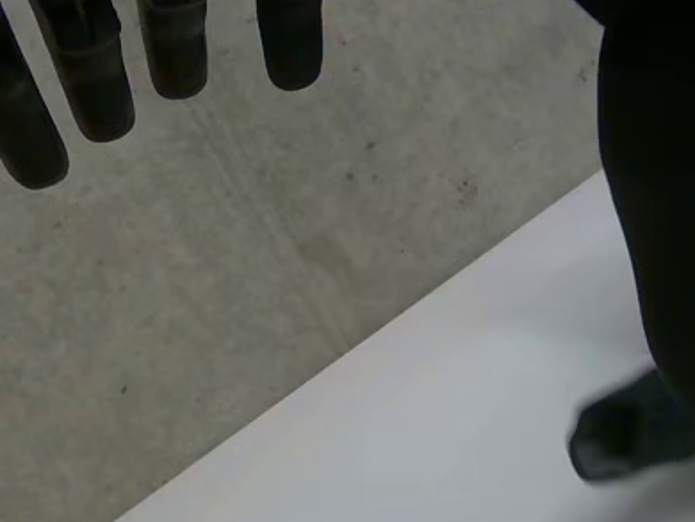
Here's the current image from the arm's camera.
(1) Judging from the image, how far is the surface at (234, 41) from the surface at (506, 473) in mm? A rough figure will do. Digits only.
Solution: 490
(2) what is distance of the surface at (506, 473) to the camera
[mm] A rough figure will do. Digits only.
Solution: 385
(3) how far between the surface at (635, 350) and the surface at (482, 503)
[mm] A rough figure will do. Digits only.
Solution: 143
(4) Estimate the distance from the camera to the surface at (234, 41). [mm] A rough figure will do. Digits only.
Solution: 691
